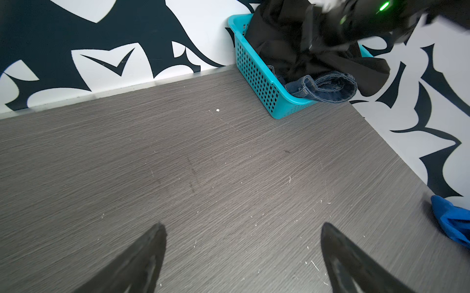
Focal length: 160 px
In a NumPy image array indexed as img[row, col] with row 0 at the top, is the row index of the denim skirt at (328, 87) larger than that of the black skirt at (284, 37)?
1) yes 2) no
1
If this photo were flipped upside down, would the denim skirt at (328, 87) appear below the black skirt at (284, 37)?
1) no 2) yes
1
